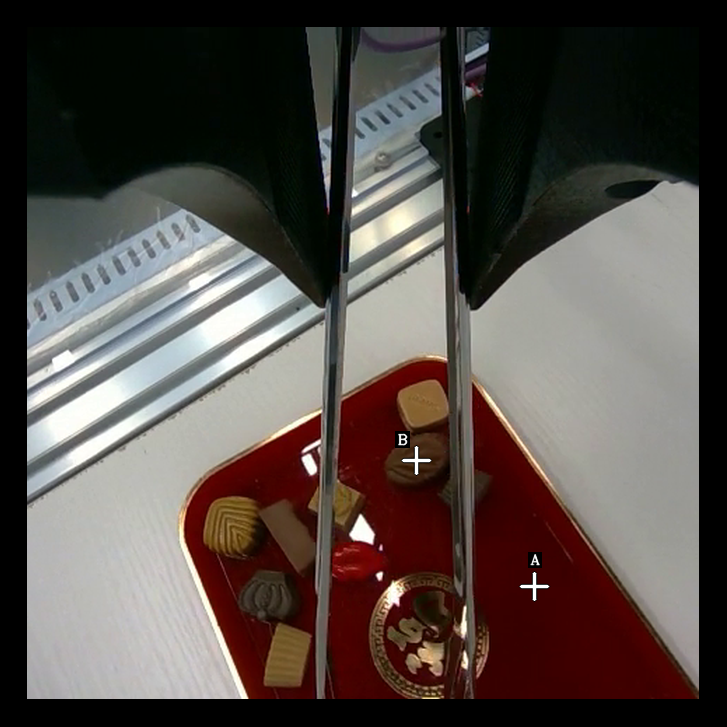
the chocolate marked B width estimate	32mm.
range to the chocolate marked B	268mm.
